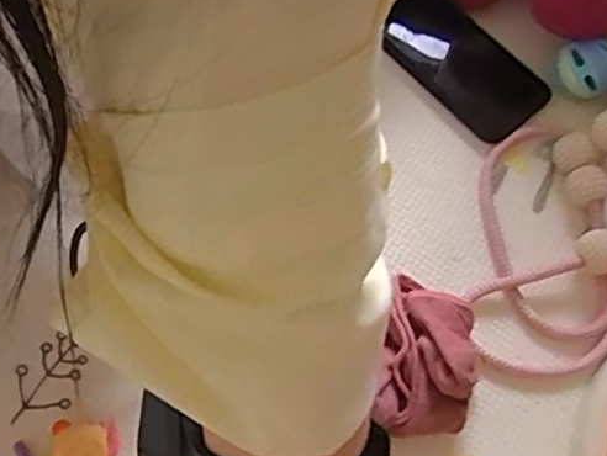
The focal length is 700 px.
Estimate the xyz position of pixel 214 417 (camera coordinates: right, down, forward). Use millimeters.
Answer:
(-30, 64, 232)

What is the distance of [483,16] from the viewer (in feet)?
1.972

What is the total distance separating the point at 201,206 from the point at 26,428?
1.111 feet

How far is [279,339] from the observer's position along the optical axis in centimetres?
20.9

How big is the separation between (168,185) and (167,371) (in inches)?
2.89

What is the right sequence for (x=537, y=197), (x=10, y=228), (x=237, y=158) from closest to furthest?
(x=237, y=158), (x=10, y=228), (x=537, y=197)

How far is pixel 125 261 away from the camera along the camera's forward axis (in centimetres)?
21.0

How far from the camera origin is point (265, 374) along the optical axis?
0.215m

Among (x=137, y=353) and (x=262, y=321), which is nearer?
(x=262, y=321)

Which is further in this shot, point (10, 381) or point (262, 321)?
point (10, 381)

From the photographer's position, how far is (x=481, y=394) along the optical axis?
491 mm

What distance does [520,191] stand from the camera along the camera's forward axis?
1.851 feet

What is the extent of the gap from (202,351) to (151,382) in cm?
3.3

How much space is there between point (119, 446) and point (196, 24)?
14.58 inches

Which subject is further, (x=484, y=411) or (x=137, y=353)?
(x=484, y=411)

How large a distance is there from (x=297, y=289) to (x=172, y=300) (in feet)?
0.126

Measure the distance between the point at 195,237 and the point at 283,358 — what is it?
0.159 ft

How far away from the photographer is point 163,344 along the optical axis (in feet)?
0.723

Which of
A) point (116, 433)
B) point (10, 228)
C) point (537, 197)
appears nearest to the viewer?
point (116, 433)

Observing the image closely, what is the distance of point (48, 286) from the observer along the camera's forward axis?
0.493m

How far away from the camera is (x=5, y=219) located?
20.04 inches

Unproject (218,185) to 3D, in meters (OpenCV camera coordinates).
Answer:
(-0.022, -0.011, 0.179)

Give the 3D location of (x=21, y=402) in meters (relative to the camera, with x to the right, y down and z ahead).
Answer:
(-0.191, 0.119, 0.457)
